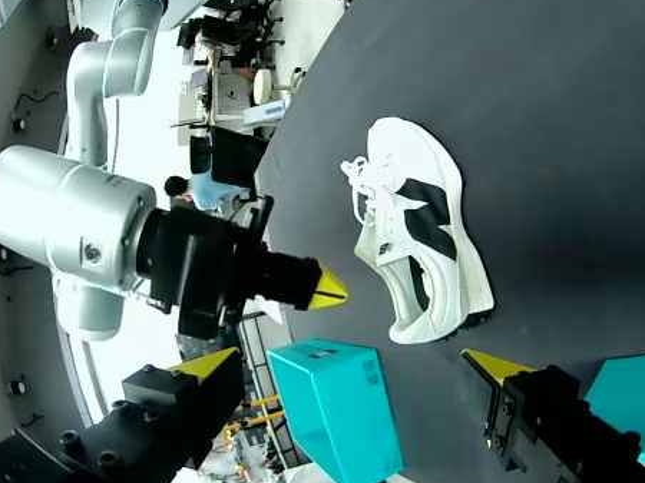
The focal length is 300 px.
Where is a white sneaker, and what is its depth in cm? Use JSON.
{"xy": [413, 241], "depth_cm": 30.7}
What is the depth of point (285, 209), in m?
0.892
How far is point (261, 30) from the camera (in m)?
3.175
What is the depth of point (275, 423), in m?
2.562
